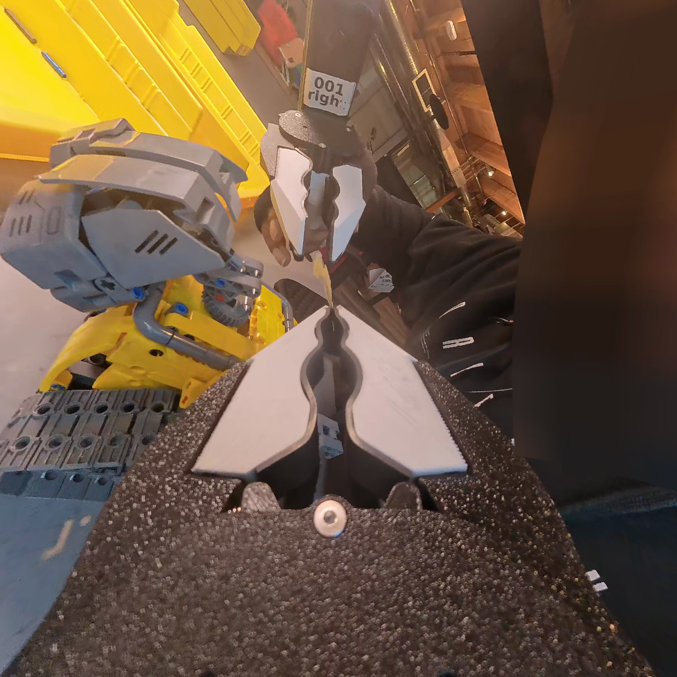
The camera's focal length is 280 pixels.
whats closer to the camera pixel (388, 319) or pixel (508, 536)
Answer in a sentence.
Of pixel (388, 319) and pixel (508, 536), the shallower in depth is pixel (508, 536).
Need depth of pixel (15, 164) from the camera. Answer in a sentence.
Measured from the camera, pixel (15, 164) is 22.0 centimeters away.
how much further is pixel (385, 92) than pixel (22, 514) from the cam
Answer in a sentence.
Pixel (385, 92) is farther from the camera than pixel (22, 514) by 485.1 centimeters.
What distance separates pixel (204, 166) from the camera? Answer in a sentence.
The distance from the camera to pixel (204, 166) is 11.6 centimeters.
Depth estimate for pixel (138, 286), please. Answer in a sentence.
Pixel (138, 286) appears at a camera distance of 10.3 centimeters.
